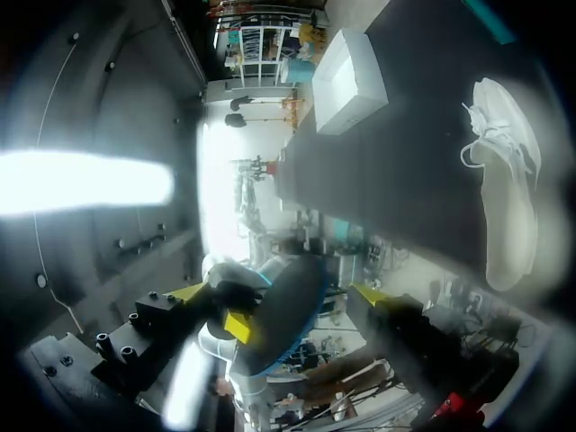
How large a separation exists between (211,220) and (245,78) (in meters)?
3.988

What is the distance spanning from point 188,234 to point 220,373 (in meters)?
3.423

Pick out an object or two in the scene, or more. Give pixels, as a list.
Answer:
- white box lid (352,81)
- white shoe (508,199)

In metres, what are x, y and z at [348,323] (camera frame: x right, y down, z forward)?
(0.943, 1.483, 2.259)

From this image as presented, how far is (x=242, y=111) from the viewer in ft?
14.238

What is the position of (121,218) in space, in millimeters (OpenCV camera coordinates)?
(-2578, 0, 2264)

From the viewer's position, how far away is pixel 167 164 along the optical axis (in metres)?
3.601

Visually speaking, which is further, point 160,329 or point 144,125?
point 144,125

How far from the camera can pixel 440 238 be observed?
28.6 centimetres

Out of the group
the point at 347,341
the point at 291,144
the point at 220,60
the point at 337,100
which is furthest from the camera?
the point at 220,60

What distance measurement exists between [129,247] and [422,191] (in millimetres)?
3621

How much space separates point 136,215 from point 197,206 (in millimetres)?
1873

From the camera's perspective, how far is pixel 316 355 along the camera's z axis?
8.498 feet

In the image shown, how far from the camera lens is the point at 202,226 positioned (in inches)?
177.19

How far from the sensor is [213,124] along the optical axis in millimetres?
4325

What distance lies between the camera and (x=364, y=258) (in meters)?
1.885

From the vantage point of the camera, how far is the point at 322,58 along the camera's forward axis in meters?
0.538

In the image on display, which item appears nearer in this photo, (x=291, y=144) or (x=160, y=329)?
(x=160, y=329)
